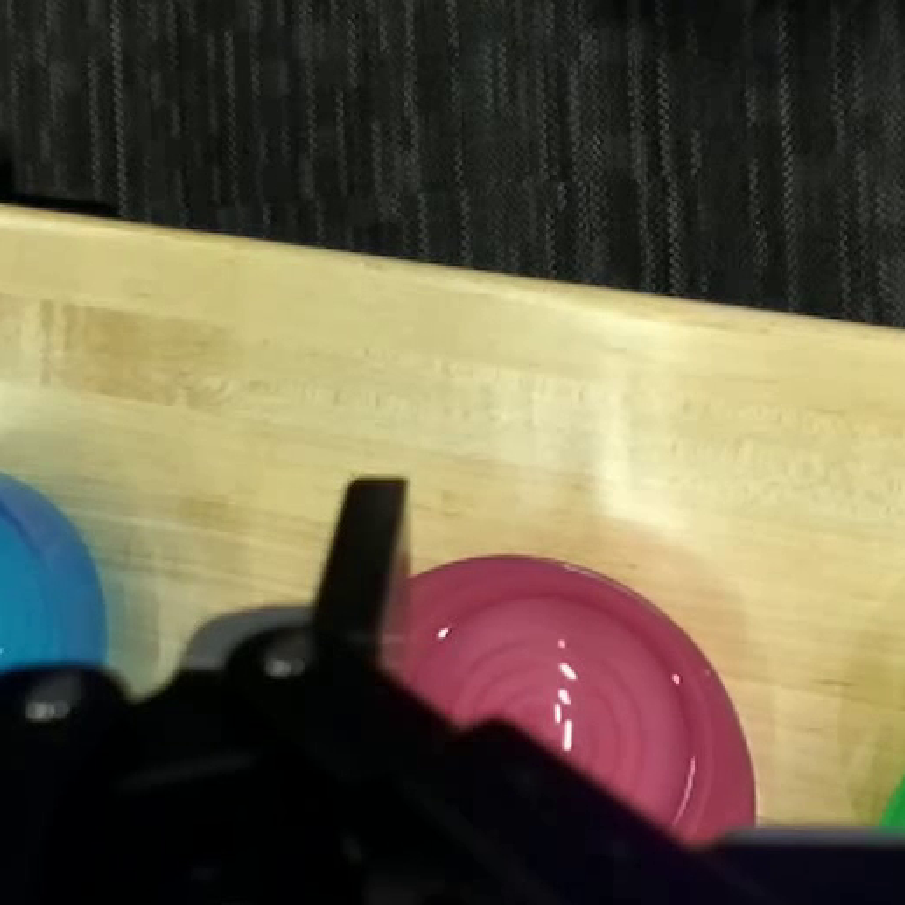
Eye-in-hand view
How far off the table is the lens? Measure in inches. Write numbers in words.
Fourteen inches.
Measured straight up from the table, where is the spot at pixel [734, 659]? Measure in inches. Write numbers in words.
Zero inches.
